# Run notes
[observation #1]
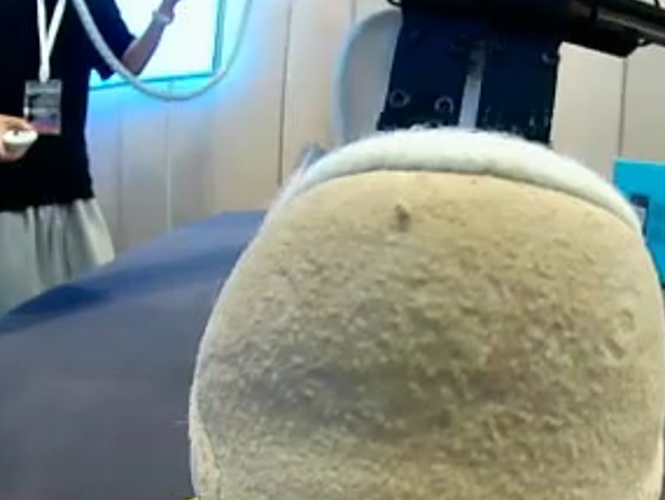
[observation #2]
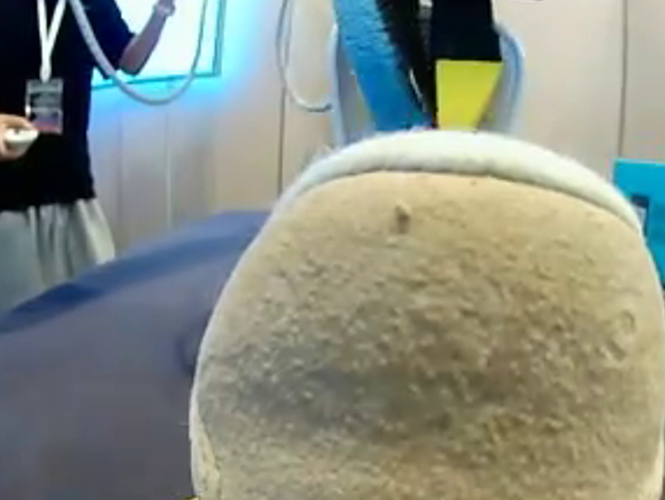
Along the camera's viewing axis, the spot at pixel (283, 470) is 56 millimeters out.
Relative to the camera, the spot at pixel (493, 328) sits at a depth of 52 millimeters.
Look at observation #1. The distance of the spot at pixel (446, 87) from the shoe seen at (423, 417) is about 95 millimeters.
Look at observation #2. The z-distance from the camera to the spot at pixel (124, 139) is 2004 millimeters.
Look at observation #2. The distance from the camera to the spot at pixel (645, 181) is 528 millimeters.
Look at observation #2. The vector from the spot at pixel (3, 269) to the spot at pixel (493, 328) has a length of 1152 millimeters.
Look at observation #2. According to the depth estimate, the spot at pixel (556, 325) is 52 millimeters from the camera.
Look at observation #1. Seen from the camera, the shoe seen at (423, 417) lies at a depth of 52 millimeters.
